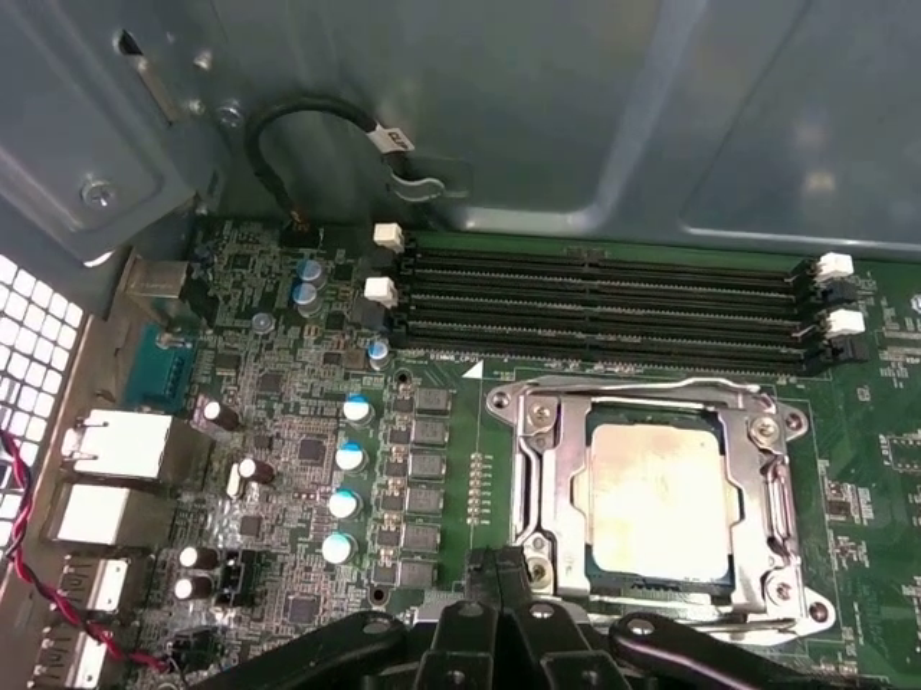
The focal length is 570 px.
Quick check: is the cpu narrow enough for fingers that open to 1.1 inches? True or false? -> False.
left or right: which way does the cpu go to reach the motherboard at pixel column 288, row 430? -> Left.
